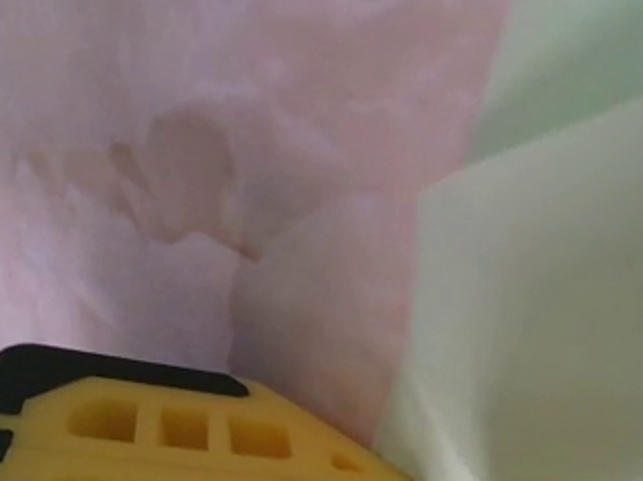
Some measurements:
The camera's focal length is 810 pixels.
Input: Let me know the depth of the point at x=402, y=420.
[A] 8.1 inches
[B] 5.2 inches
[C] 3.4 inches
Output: [B] 5.2 inches
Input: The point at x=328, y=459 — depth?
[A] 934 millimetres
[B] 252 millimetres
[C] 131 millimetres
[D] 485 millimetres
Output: [C] 131 millimetres
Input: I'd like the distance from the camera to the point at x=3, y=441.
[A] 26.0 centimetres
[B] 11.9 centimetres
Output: [B] 11.9 centimetres
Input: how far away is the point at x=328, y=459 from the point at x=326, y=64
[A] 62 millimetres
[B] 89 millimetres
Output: [A] 62 millimetres
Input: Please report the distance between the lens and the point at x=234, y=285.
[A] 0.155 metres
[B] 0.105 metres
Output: [A] 0.155 metres
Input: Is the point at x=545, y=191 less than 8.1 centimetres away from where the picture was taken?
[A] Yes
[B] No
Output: [B] No
